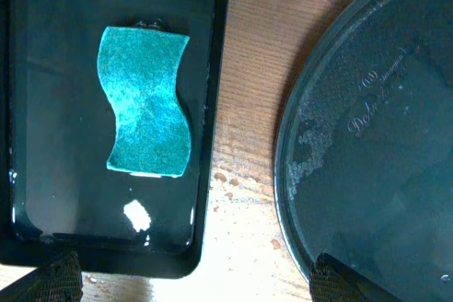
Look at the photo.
### Along the tool's up/down axis, how far is the green sponge at column 140, row 53 from the gripper's pointing line?
I'd say 4.7 cm up.

### Quick check: fingertips to the rectangular black tray at column 53, row 199, along the approach axis, how far?
16.4 cm forward.

### Which way is the green sponge at column 140, row 53 from the gripper, left or right?
Looks like left.

### What lateral offset separates the rectangular black tray at column 53, row 199 from the gripper's fingertips?
13.3 cm to the left or so.

